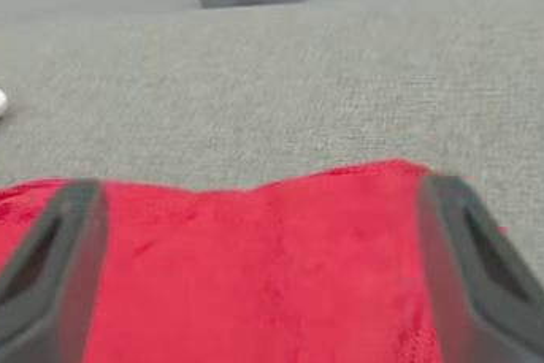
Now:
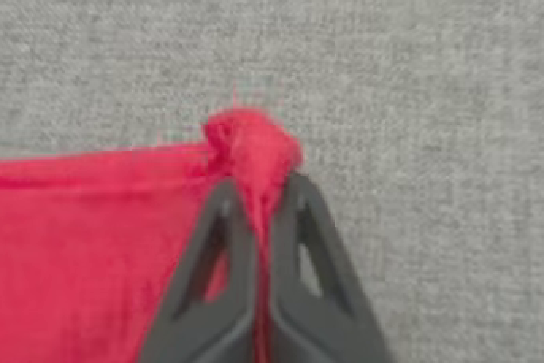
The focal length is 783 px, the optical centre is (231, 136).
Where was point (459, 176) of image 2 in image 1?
out of view
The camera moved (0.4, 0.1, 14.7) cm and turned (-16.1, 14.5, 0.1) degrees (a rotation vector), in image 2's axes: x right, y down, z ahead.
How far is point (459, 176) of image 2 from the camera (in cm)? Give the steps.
Same point in image 1: out of view, so can't triangulate
Estimated depth: about 12.1 cm
